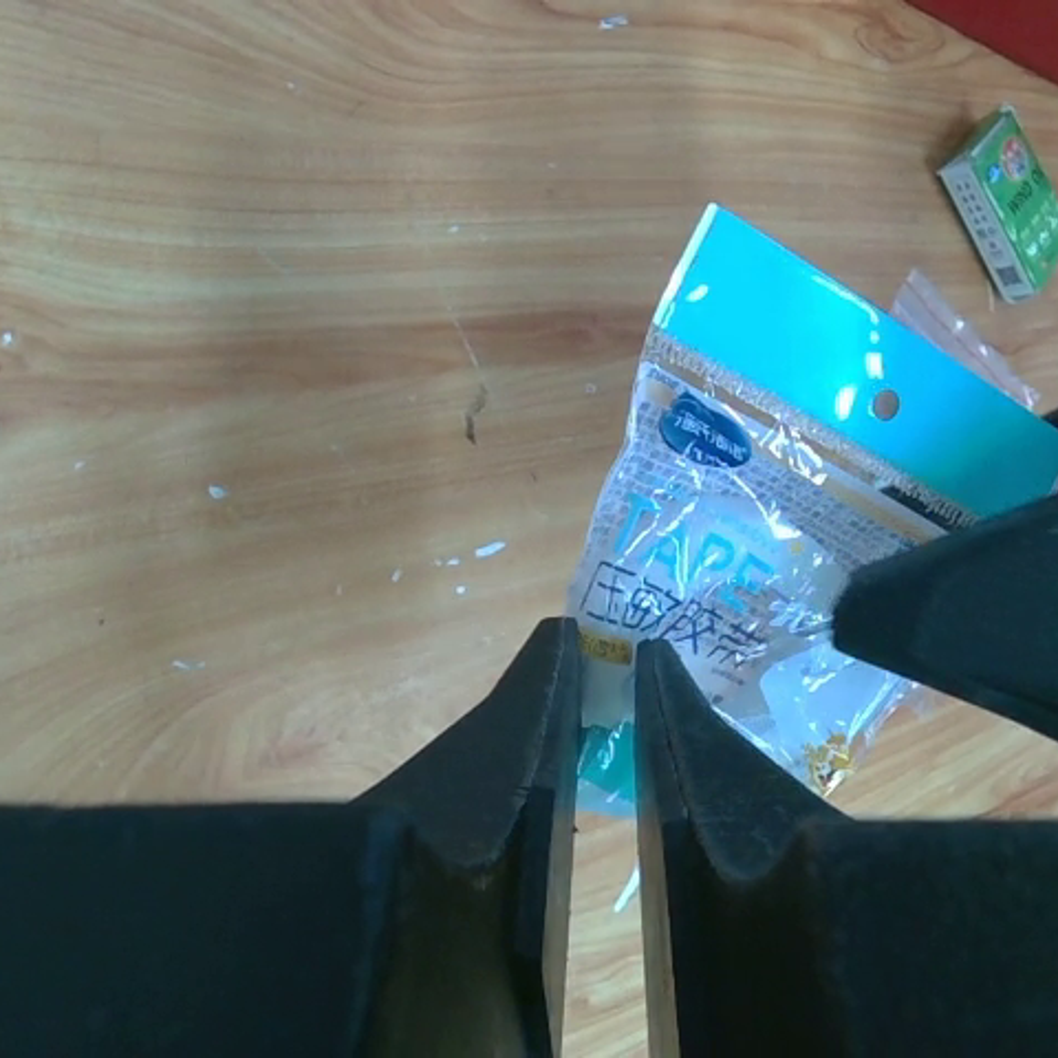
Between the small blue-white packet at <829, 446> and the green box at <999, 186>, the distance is 24 cm.
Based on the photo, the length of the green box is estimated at 6 cm.
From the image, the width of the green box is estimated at 4 cm.
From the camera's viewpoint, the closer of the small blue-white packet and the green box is the small blue-white packet.
